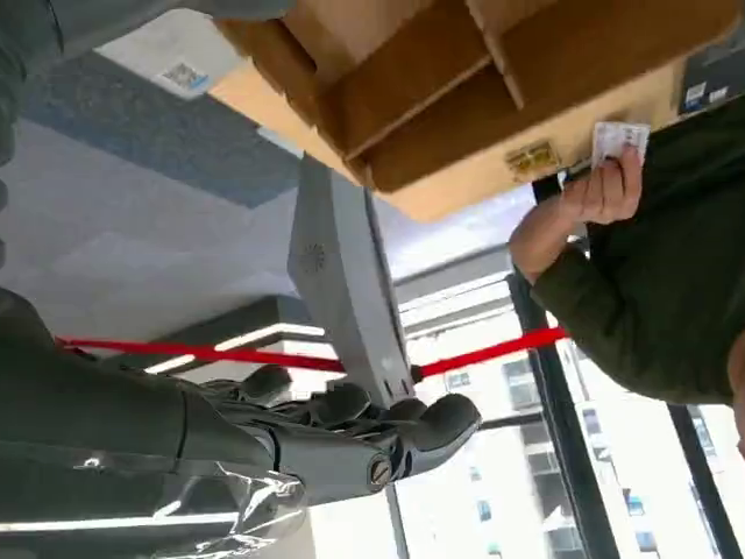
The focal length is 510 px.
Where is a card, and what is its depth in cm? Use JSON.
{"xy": [618, 140], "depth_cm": 58.9}
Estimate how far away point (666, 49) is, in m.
0.23
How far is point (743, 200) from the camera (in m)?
0.72
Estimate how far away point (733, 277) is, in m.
0.71
